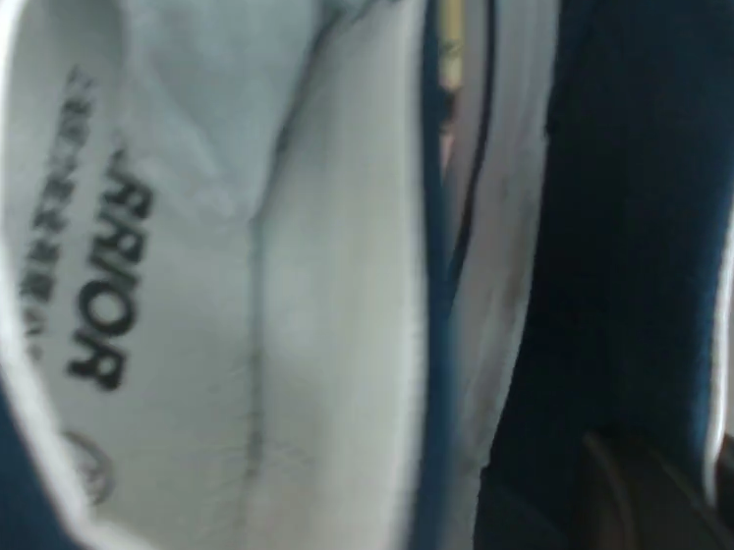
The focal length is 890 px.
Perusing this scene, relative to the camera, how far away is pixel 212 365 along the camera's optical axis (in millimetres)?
128

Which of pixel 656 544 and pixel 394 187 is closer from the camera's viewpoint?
pixel 656 544

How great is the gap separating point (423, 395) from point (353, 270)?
2.7 cm

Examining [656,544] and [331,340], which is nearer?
[656,544]

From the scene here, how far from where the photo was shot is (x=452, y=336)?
0.333 feet

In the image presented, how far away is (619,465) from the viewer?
0.330 ft

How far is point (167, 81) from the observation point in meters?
0.14

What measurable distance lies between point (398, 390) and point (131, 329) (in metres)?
0.05

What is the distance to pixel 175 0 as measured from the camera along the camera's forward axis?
140 mm

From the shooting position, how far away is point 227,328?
0.13 meters

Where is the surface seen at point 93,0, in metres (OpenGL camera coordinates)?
(-0.043, 0.043, -0.139)

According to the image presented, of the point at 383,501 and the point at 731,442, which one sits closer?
the point at 383,501

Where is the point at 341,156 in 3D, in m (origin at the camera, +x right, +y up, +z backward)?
(-0.004, 0.017, -0.129)

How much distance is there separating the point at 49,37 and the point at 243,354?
0.186 feet

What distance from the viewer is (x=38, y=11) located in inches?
5.24

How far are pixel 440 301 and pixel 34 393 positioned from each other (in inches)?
1.99

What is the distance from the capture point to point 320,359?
4.54 inches

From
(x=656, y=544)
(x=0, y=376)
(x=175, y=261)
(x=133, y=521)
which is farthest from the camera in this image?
(x=175, y=261)

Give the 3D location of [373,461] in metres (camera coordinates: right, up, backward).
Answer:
(0.001, -0.018, -0.086)

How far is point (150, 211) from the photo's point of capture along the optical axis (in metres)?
0.13

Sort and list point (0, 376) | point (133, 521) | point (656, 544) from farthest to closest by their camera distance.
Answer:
point (133, 521) > point (656, 544) > point (0, 376)

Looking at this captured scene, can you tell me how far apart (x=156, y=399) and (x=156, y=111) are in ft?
0.15

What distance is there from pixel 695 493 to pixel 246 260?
7.3cm
